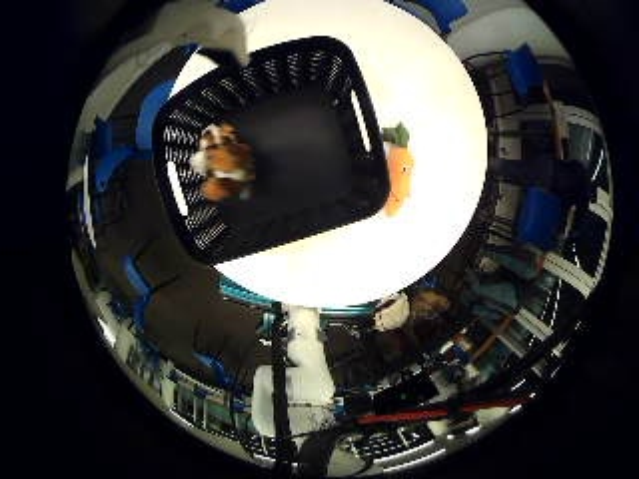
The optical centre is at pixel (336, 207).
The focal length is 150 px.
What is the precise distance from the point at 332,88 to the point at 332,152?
13.8cm

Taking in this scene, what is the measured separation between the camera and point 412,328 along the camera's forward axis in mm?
1193

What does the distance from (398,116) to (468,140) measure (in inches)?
11.59

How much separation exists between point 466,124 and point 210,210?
77.3cm

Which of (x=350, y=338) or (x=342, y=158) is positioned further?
(x=350, y=338)

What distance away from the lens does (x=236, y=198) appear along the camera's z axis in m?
0.29

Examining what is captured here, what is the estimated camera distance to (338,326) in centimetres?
140.0

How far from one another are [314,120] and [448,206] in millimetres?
456

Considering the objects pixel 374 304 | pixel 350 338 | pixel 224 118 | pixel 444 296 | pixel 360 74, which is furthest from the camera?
pixel 350 338

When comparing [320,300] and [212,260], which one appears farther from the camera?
[320,300]

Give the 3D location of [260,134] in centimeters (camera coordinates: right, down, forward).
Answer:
(-16.5, -14.4, 27.6)

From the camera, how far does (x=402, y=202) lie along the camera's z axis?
32.0 centimetres

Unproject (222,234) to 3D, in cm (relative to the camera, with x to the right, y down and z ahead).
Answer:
(-25.1, 6.8, 26.8)

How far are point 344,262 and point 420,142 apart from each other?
376 millimetres

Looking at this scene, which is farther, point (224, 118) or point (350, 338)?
point (350, 338)

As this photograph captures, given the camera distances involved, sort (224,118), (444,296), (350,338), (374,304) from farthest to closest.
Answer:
1. (350,338)
2. (444,296)
3. (374,304)
4. (224,118)

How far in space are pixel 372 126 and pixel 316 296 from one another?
436 millimetres

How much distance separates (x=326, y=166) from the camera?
1.039ft

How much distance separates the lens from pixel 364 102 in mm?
191

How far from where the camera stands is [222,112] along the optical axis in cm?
23.7

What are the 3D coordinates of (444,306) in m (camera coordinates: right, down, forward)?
(0.833, 0.818, 0.869)

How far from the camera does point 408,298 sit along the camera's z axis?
110.2cm

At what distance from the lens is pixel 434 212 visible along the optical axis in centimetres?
40.3
